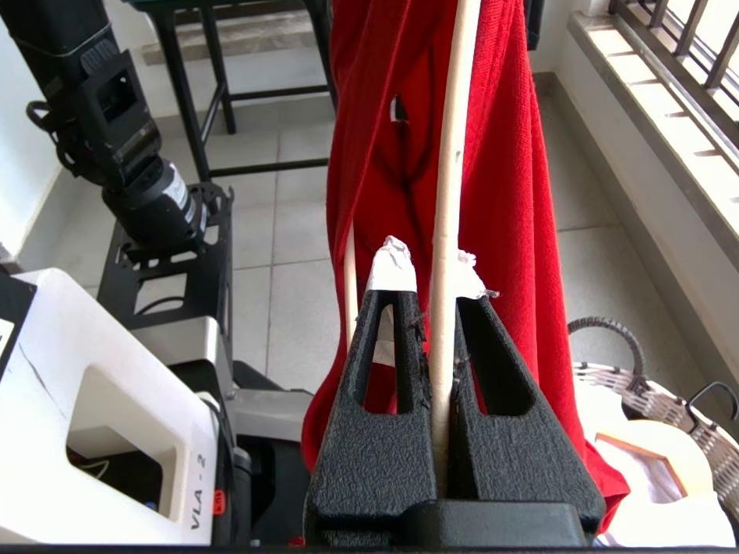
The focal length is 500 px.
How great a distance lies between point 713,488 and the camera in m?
0.566

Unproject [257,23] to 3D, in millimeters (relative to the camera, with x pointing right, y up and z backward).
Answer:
(-318, 727, -1455)

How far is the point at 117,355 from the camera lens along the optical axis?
34.0 cm

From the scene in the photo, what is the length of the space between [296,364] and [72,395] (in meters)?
0.786

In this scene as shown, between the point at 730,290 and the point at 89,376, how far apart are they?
941mm

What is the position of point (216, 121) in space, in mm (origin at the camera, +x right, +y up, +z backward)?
(-484, 497, -1620)

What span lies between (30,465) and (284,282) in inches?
38.20

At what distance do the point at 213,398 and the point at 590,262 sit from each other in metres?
0.944

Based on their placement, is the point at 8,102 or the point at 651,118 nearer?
the point at 651,118

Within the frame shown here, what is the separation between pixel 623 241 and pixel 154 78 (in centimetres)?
136.9

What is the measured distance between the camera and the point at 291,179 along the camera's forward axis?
1.458 metres

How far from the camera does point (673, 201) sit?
38.33 inches

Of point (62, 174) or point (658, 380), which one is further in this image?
point (62, 174)

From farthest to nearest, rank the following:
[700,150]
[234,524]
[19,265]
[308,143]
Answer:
[308,143]
[19,265]
[700,150]
[234,524]

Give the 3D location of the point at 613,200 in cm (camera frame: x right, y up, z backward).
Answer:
(61.1, 19.2, -125.0)

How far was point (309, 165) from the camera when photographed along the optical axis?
4.322ft

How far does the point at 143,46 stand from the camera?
4.735ft

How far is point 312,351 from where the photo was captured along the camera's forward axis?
3.547 feet

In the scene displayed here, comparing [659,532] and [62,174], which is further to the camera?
[62,174]

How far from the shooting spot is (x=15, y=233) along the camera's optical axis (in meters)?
1.273

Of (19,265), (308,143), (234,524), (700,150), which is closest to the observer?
(234,524)

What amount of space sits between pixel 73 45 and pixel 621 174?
1.139m

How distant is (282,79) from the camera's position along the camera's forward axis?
60.94 inches
